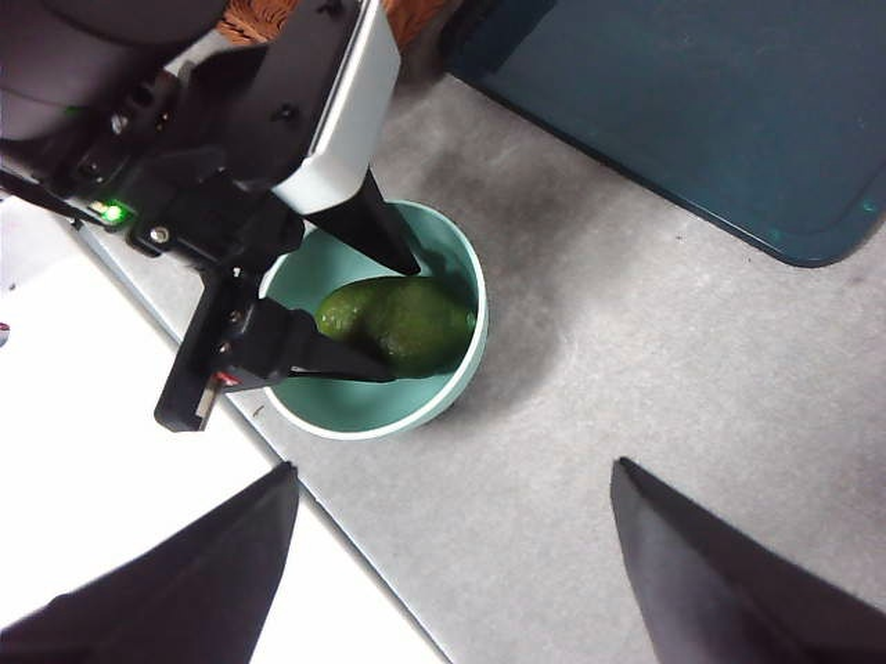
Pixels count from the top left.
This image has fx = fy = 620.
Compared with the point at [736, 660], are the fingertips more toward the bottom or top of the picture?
Top
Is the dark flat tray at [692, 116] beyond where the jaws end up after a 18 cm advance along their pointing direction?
Yes
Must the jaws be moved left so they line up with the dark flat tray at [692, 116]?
No
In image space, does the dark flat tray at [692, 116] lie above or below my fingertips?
Above
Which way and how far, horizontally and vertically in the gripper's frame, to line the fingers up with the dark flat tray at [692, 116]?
12.6 cm to the right, 5.7 cm up
